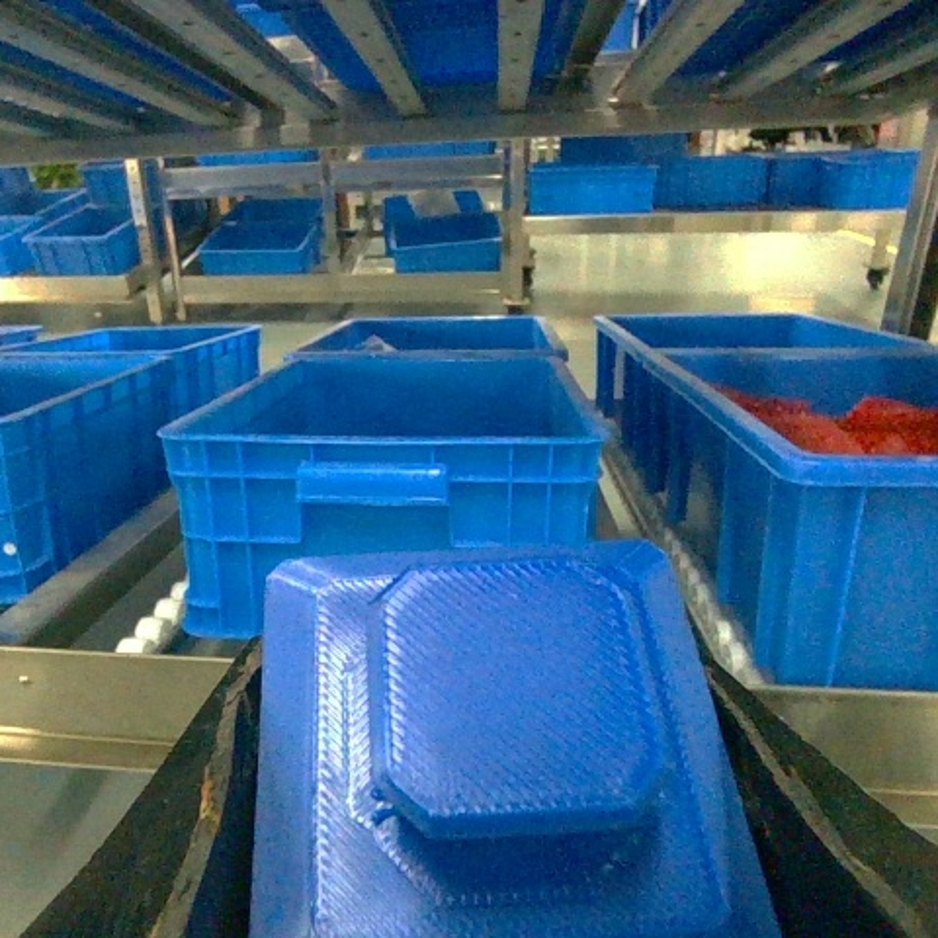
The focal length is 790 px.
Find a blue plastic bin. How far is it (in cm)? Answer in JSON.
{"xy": [356, 454], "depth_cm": 52.7}
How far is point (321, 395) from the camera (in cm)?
94.2
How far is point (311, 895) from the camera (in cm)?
6.3
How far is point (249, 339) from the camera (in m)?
1.341
